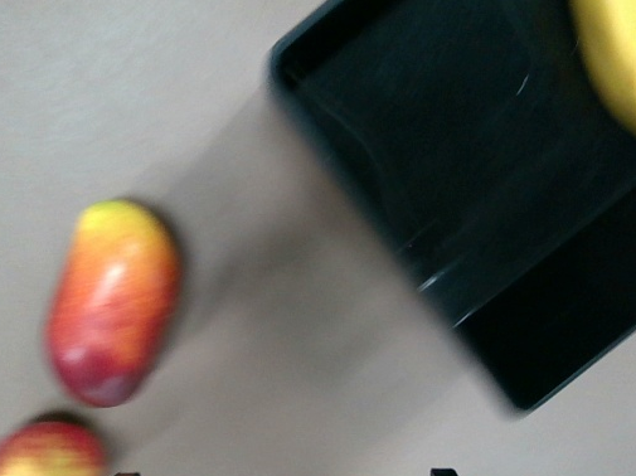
Input: Width across the oblong red-yellow mango-like fruit at 119,286, please.
Output: Roughly 6.0 cm.
Input: What's the physical length of the oblong red-yellow mango-like fruit at 119,286?
Output: Roughly 11.6 cm.
